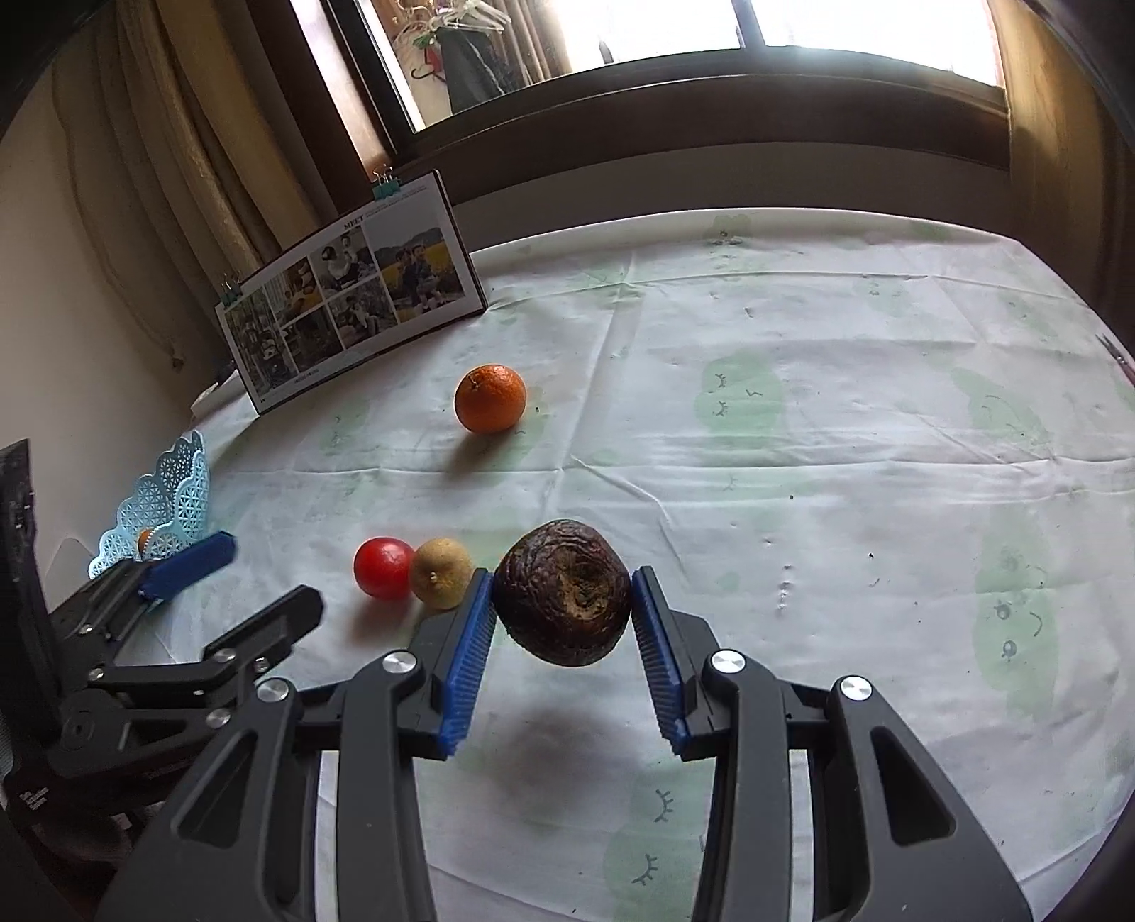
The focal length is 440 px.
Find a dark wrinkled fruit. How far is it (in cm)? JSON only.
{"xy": [561, 592], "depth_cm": 10.7}
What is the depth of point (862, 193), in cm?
43.9
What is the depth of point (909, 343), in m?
0.184
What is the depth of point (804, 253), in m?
0.281
